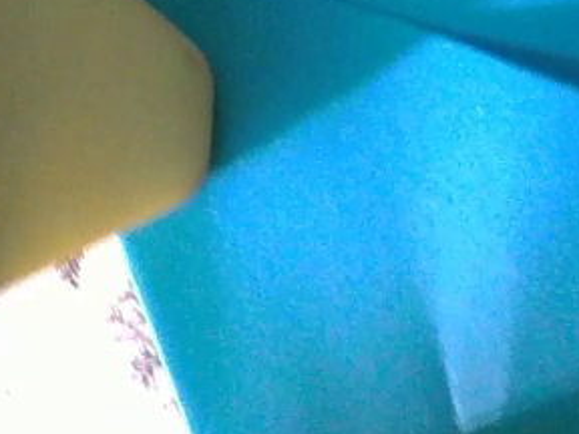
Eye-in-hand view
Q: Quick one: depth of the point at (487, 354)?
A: ~7.6 cm
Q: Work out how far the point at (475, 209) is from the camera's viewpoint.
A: ~7.5 cm
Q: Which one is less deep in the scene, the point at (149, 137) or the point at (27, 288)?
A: The point at (149, 137)
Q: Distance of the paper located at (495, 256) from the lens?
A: ~7.5 cm
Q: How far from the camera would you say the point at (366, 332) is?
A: ~8.2 cm
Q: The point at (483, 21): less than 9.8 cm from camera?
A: Yes
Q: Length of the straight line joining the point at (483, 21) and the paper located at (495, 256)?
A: ~2.2 cm
